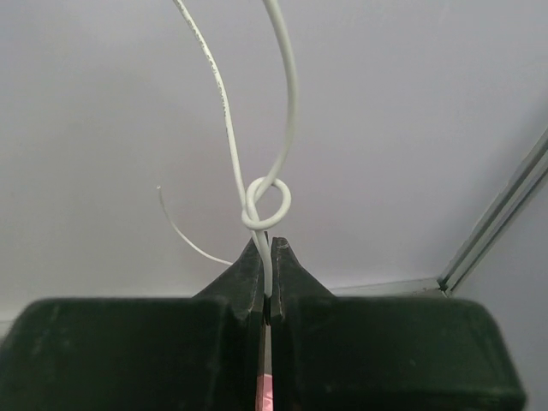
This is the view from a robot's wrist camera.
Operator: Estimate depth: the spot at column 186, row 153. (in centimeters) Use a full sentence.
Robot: Seen from the camera, the spot at column 186, row 153 lies at a depth of 37.7 cm.
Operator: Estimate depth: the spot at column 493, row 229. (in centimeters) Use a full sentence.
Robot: Seen from the camera, the spot at column 493, row 229 lies at a depth of 56.0 cm.
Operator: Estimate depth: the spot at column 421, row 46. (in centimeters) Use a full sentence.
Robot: Seen from the camera, the spot at column 421, row 46 lies at a depth of 34.9 cm.
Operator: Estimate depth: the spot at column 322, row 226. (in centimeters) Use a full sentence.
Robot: Seen from the camera, the spot at column 322, row 226 lies at a depth of 50.3 cm.
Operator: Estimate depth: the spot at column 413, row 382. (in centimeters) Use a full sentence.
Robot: Seen from the camera, the spot at column 413, row 382 lies at a depth of 3.0 cm.
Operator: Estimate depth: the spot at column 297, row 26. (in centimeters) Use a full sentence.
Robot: Seen from the camera, the spot at column 297, row 26 lies at a depth of 31.3 cm.
